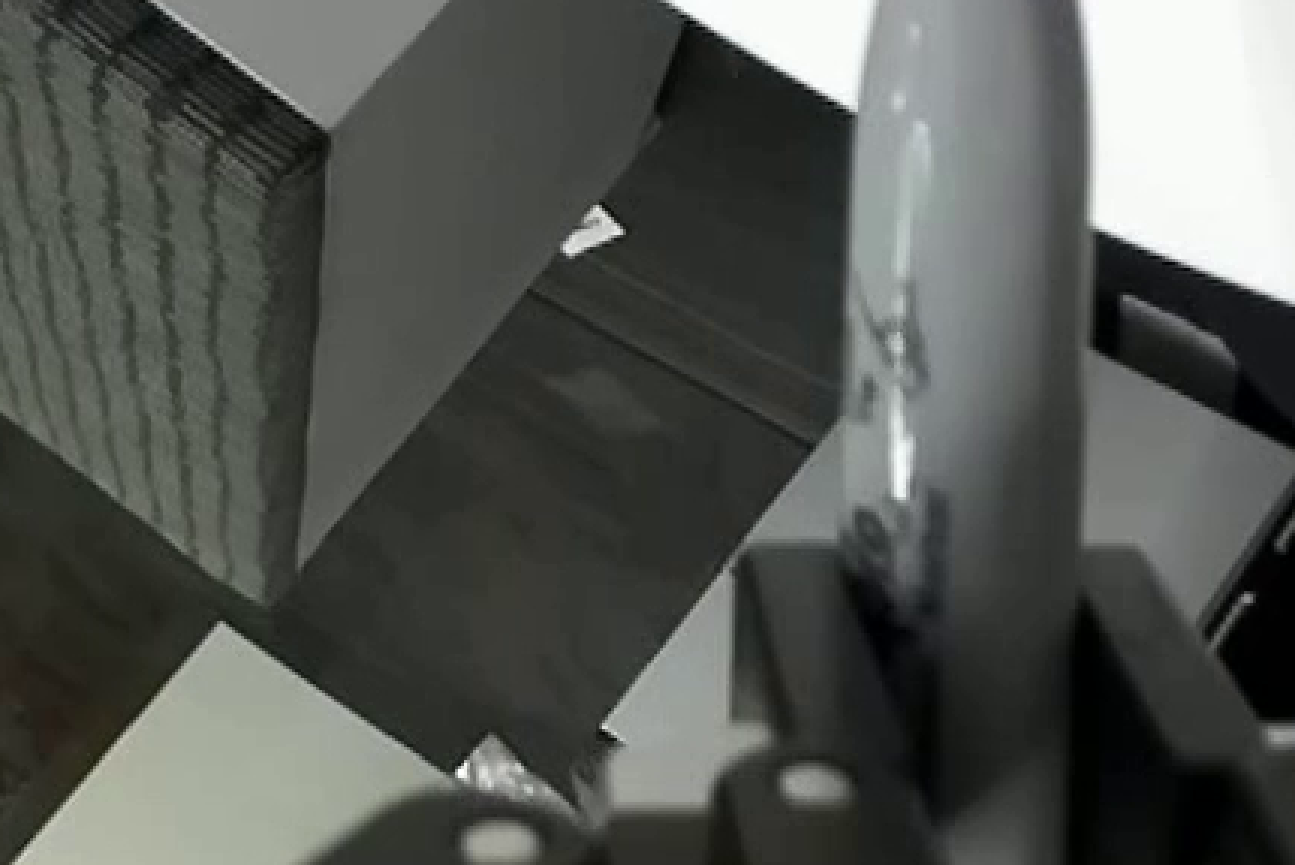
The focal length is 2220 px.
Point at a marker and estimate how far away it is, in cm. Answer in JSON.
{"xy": [971, 384], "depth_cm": 15.6}
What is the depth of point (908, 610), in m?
0.159
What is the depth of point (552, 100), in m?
1.443
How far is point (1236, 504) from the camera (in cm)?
157.1
